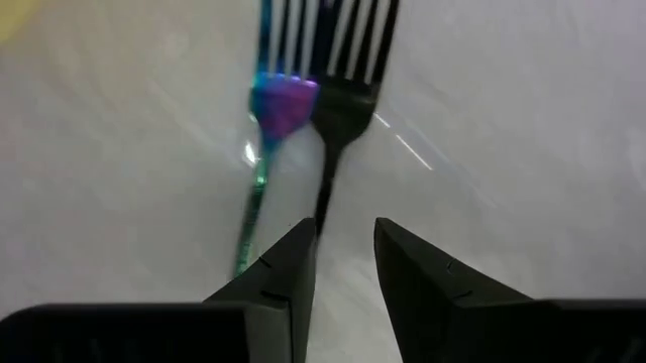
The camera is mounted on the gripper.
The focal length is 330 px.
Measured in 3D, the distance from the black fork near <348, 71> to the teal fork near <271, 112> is 33 mm.
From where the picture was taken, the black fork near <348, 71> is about 122 mm away.
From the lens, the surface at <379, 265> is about 104 mm away.
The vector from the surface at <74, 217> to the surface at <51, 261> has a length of 21 mm.
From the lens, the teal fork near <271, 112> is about 122 mm away.
